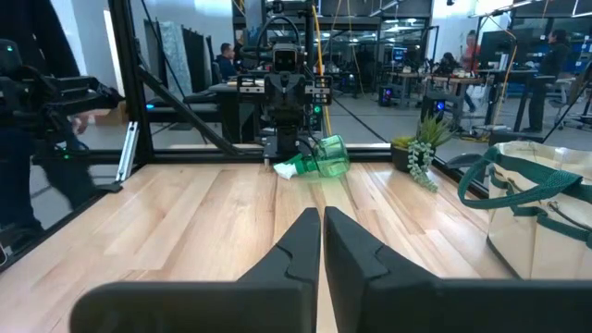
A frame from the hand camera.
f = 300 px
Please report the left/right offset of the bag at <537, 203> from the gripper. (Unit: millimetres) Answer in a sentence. The lateral offset of the bag at <537, 203> from the gripper fingertips is 231 millimetres right.
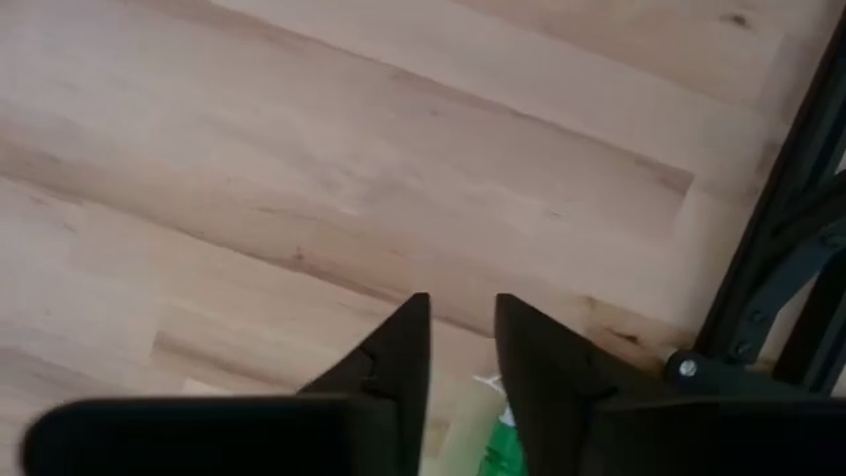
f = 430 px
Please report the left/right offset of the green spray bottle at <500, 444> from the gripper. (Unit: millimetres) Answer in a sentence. The lateral offset of the green spray bottle at <500, 444> from the gripper fingertips is 34 millimetres right.
